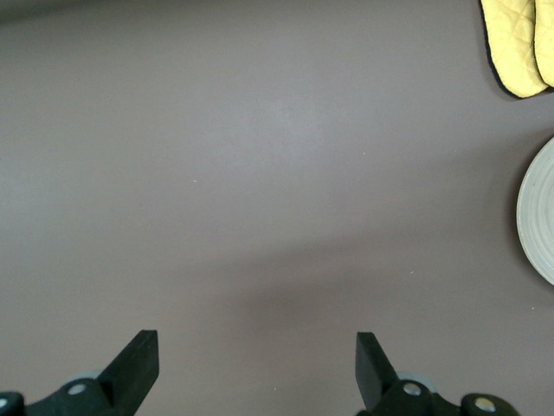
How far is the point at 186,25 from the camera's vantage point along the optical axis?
52.5cm

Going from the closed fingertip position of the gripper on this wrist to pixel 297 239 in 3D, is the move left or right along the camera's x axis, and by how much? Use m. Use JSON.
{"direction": "right", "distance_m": 0.039}

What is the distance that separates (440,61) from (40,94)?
0.644 meters

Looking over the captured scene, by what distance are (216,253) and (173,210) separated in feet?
0.333

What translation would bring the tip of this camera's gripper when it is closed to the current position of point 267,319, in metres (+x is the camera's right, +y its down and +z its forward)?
(-0.010, 0.120, 0.405)

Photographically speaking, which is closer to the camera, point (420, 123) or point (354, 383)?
point (420, 123)

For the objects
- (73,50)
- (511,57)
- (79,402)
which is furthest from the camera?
(73,50)

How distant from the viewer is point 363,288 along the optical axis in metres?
0.558

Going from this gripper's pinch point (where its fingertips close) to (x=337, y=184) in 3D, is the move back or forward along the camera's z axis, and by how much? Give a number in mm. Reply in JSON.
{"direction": "forward", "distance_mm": 378}

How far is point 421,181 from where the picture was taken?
1.763ft

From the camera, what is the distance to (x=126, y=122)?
0.543 meters

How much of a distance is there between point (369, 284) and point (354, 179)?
17.6cm

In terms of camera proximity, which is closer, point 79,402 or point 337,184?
point 79,402

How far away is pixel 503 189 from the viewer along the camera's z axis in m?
0.534

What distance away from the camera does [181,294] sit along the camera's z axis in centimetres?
57.0

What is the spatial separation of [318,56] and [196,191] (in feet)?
0.954

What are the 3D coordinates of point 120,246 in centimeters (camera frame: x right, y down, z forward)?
(-26.9, 5.9, 56.5)

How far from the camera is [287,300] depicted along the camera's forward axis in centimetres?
56.4

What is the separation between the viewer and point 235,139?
54.1 cm

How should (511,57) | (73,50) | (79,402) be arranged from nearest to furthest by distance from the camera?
(79,402) → (511,57) → (73,50)

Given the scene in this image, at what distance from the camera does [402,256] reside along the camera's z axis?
551 mm

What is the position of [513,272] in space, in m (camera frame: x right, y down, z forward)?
(0.385, 0.100, 0.547)

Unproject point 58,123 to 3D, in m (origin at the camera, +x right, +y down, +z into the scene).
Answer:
(-0.364, -0.145, 0.547)

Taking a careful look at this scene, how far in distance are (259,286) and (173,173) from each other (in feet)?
0.769

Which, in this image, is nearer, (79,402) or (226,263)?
(79,402)

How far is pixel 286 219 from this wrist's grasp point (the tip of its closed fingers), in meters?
0.390

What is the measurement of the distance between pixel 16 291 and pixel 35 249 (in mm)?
85
